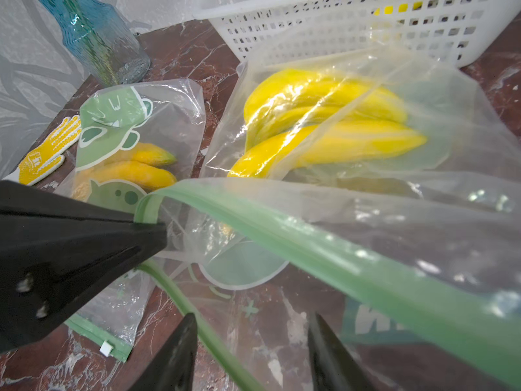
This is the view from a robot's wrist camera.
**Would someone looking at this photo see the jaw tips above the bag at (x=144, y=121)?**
No.

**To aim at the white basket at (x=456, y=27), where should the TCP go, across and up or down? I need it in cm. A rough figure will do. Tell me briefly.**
It needs 18 centimeters right and 13 centimeters up.

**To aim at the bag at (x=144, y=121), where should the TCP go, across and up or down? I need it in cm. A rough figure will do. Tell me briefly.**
It needs 15 centimeters left and 4 centimeters up.

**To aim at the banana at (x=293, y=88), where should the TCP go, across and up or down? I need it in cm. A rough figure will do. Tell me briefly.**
It needs 4 centimeters right and 8 centimeters up.

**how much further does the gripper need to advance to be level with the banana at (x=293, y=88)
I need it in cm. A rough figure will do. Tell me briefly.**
Around 17 centimeters forward.

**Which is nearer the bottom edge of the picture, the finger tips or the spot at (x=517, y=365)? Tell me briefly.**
The spot at (x=517, y=365) is closer to the bottom edge than the finger tips.

